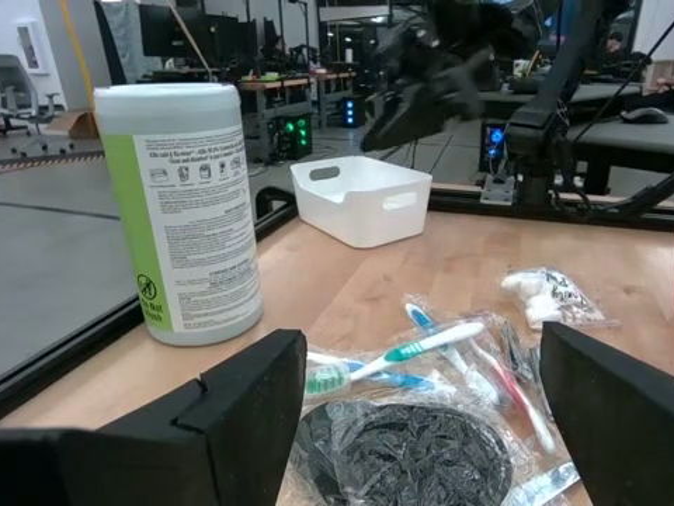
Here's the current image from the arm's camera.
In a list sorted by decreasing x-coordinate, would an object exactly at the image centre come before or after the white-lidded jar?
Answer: Before.
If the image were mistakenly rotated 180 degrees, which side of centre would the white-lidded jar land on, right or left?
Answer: Right.
